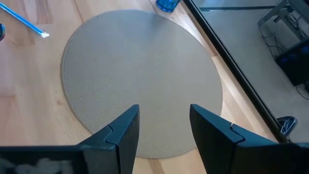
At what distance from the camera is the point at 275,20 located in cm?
280.7

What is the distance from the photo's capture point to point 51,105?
0.845 ft

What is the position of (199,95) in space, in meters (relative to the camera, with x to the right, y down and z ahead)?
(0.108, 0.024, 0.374)

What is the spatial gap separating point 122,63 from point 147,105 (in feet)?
0.348

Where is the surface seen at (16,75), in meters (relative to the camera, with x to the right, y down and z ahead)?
(-0.229, -0.017, 0.259)

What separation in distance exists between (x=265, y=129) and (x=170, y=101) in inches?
10.73

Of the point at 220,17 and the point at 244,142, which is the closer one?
the point at 244,142

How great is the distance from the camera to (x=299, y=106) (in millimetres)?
1931

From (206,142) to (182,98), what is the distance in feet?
0.901

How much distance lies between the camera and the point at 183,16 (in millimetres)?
500

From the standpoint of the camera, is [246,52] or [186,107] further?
[246,52]

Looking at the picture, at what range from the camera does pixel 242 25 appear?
236.7cm

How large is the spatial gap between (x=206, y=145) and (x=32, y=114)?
0.887ft

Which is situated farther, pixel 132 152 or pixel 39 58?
pixel 39 58

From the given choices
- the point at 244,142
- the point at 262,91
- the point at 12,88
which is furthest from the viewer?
the point at 262,91

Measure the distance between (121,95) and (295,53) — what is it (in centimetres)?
261.1

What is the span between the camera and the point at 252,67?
1962 mm

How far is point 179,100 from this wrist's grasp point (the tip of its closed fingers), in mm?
243

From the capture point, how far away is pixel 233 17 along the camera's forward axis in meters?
2.376

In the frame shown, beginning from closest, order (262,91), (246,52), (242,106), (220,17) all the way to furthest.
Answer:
(242,106) < (262,91) < (246,52) < (220,17)

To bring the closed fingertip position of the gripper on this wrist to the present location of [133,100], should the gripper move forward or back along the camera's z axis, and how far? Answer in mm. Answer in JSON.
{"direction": "forward", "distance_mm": 202}

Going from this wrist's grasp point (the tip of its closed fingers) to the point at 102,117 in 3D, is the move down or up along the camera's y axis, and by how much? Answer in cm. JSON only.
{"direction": "down", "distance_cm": 3.7}

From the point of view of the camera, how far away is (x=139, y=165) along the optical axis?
26.2 centimetres

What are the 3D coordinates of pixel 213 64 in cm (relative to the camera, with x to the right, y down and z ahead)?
(16.8, -6.0, 44.3)

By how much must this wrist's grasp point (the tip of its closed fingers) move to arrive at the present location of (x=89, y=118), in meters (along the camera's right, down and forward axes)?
(-0.120, 0.037, 0.160)

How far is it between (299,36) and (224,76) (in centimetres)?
276.1

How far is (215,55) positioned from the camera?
0.466 metres
